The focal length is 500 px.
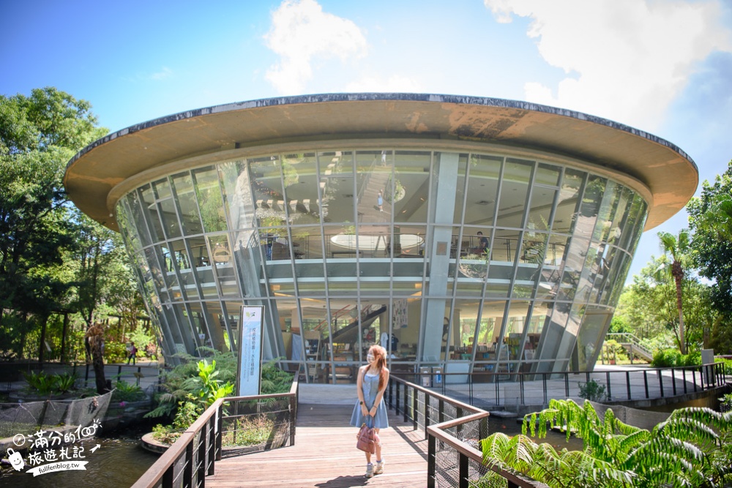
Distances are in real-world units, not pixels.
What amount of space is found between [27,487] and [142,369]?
20003 mm

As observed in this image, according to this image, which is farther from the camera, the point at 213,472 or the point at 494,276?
the point at 494,276

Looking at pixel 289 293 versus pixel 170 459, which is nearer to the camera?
pixel 170 459

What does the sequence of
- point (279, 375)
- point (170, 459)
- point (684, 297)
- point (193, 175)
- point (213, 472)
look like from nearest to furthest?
point (170, 459) < point (213, 472) < point (279, 375) < point (193, 175) < point (684, 297)

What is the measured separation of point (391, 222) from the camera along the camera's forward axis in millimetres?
16922

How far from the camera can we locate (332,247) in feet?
56.6

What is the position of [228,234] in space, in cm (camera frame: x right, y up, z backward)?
(-494, 34, -1805)

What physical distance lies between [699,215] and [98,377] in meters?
41.3

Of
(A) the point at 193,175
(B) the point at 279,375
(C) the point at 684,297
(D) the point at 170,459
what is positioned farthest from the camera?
(C) the point at 684,297

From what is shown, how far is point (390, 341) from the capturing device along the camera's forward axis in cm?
1697

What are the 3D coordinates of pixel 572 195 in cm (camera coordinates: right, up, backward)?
(760, 178, -1848)

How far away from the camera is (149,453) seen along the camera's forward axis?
491 inches

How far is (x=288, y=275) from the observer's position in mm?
17609

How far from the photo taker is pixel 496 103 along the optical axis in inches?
587

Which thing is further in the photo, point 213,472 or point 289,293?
point 289,293

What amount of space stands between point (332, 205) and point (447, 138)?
4.56 metres

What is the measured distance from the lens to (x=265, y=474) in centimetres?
729

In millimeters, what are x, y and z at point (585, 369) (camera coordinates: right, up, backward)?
(9243, -5308, -21125)

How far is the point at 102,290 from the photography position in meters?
34.5

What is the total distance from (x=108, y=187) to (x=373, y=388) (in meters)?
19.8

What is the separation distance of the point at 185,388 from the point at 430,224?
910cm

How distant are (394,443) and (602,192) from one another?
1414cm

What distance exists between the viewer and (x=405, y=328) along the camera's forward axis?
1716cm
